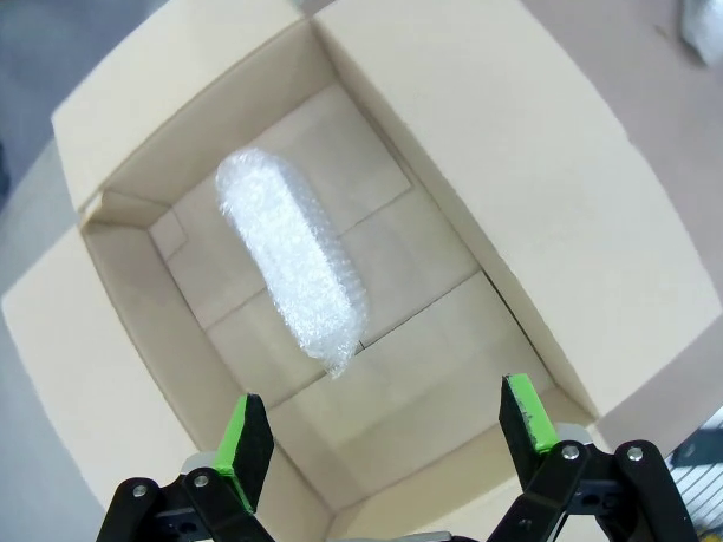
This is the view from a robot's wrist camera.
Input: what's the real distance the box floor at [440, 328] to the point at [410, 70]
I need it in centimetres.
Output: 20.7 centimetres
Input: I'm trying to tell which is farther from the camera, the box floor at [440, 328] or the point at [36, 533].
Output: The point at [36, 533]
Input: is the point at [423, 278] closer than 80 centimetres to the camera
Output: Yes
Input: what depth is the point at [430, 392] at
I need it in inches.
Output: 14.0 inches
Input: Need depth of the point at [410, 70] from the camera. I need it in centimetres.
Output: 25.4 centimetres
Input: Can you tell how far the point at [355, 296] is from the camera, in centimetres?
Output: 30.6 centimetres
